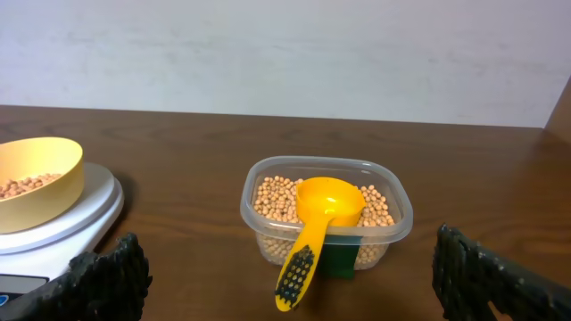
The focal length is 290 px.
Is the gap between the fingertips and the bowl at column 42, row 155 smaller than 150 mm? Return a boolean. False
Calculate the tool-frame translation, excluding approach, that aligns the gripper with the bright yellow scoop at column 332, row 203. 48 mm to the right and 88 mm down
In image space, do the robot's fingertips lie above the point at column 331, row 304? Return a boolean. True
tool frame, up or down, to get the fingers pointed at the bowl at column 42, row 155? Down
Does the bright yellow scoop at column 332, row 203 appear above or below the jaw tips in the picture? Above
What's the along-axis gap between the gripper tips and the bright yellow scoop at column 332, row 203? About 170 mm
